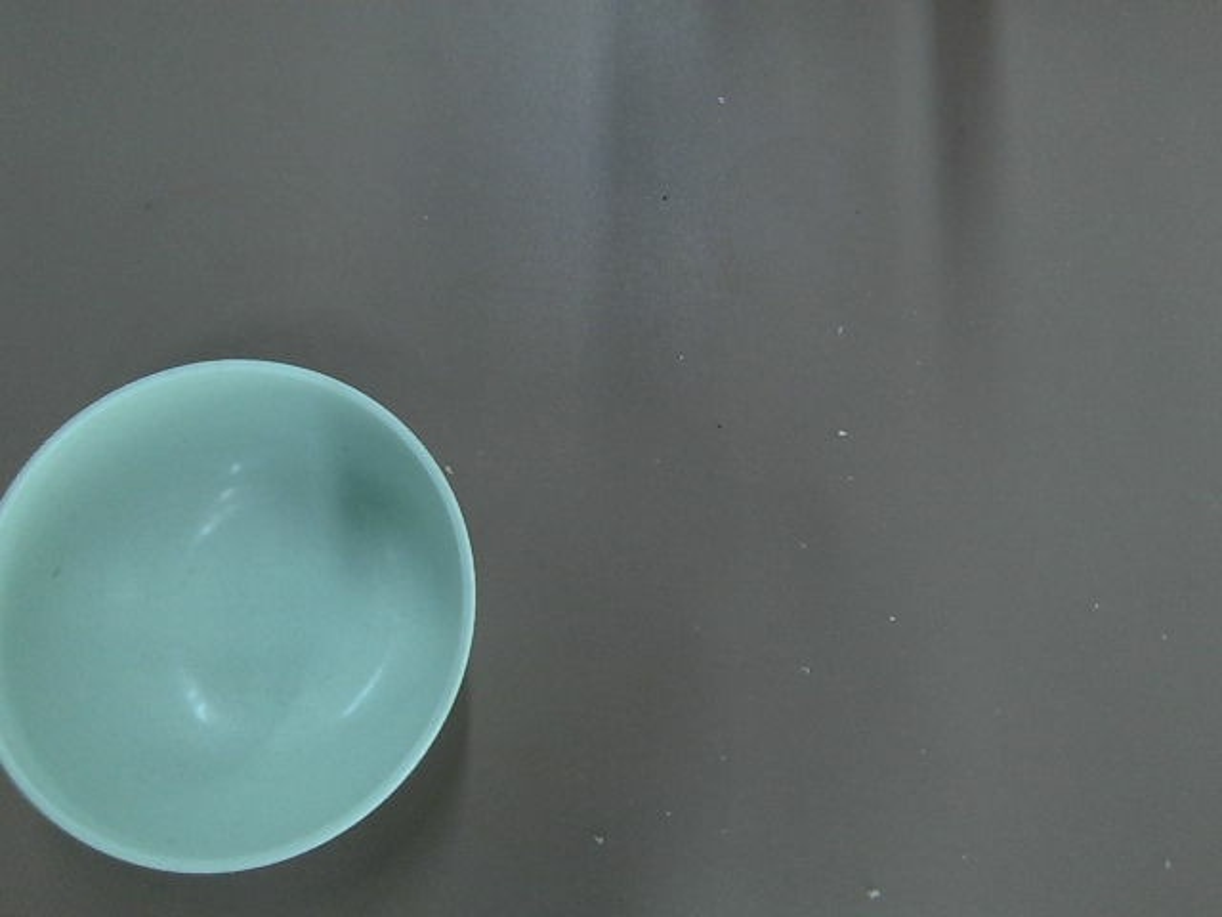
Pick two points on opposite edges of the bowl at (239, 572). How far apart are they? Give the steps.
True size ≈ 13.3 cm
Opposite edges: (237, 362), (237, 870)
Apparent size = 870 − 362 = 508 px
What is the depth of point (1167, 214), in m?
0.321
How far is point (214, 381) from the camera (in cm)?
25.0
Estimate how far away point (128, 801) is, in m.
0.239
